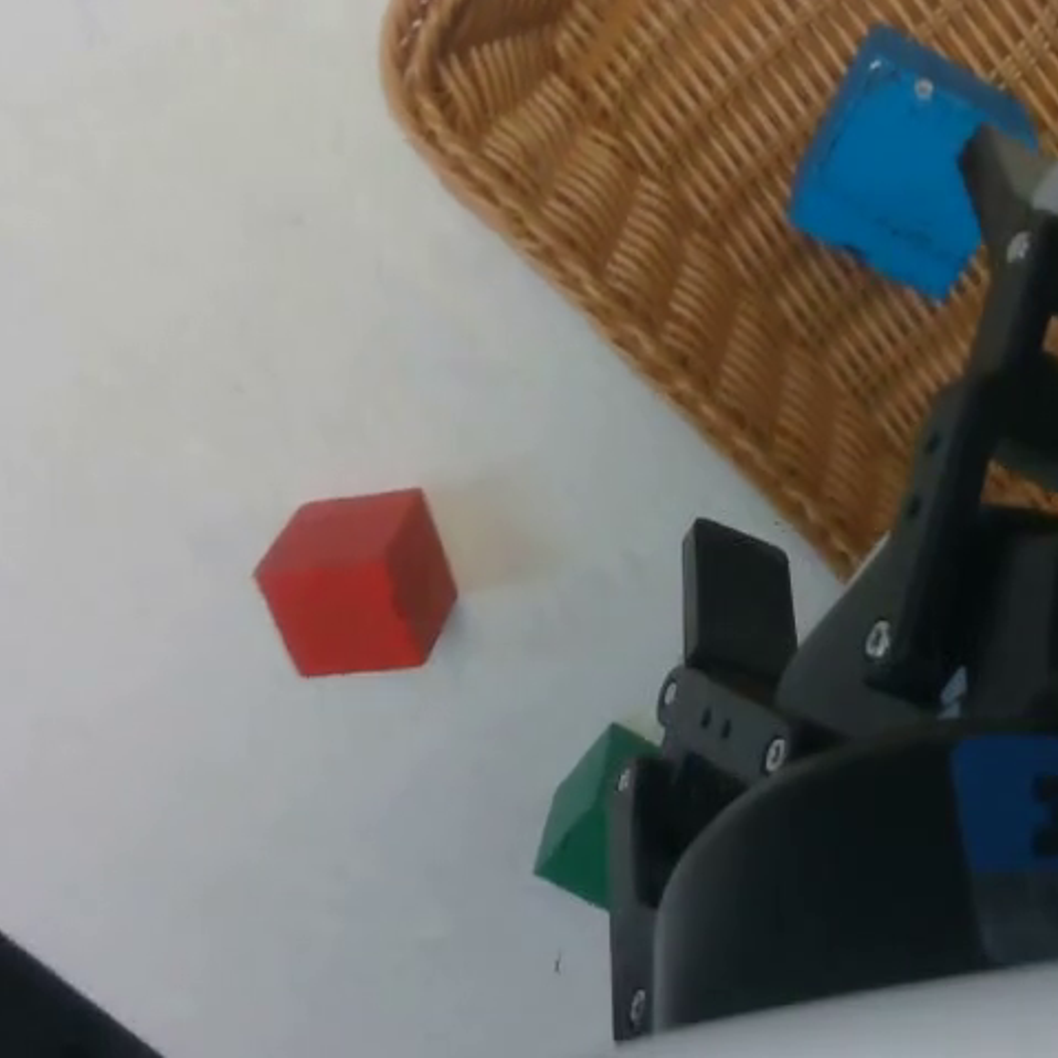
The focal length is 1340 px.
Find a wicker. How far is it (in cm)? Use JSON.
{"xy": [626, 135], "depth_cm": 41.3}
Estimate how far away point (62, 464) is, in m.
0.52
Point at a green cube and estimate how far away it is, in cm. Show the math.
Location: (573, 858)
Opposite edges: (568, 891), (619, 727)
Size in the image = √((619 - 568)² + (891 - 727)²) = 172 px
Physical size ≈ 6.8 cm
Distance from the camera = focal length · physical size / size in the image = 1340 · 6.8 / 172 = 53.0 cm
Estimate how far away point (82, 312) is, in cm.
47.9
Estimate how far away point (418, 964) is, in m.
0.65
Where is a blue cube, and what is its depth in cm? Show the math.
Location: (877, 191)
Opposite edges: (860, 257), (963, 69)
Size in the image = √((963 - 860)² + (257 - 69)²) = 214 px
Physical size ≈ 5.6 cm
Distance from the camera = focal length · physical size / size in the image = 1340 · 5.6 / 214 = 35.1 cm
